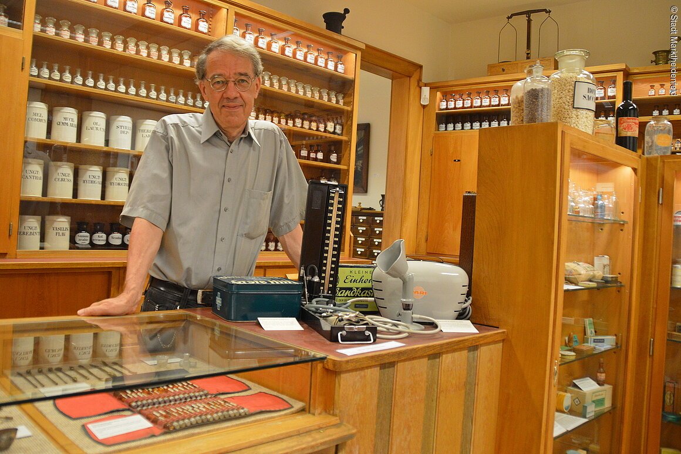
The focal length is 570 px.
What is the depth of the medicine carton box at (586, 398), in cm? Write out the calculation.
Opposite edges: (566, 391), (612, 389)
Actual size ≈ 18.6 cm
Apparent size = √((612 − 566)² + (391 − 389)²) = 46 px
Distance from the camera = focal length × actual size ÷ apparent size = 570 × 18.6 ÷ 46 = 230.5 cm
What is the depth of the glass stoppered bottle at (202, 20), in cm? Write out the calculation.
Opposite edges: (204, 10), (201, 33)
Actual size ≈ 14.9 cm
Apparent size = √((204 − 201)² + (33 − 10)²) = 23 px
Distance from the camera = focal length × actual size ÷ apparent size = 570 × 14.9 ÷ 23 = 369.3 cm
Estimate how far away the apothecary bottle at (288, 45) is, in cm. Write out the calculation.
Opposite edges: (288, 36), (288, 57)
Actual size ≈ 15.3 cm
Apparent size = 57 − 36 = 21 px
Distance from the camera = focal length × actual size ÷ apparent size = 570 × 15.3 ÷ 21 = 415.3 cm
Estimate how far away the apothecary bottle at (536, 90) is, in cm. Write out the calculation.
Opposite edges: (537, 63), (537, 123)
Actual size ≈ 19.1 cm
Apparent size = 123 − 63 = 60 px
Distance from the camera = focal length × actual size ÷ apparent size = 570 × 19.1 ÷ 60 = 181.4 cm
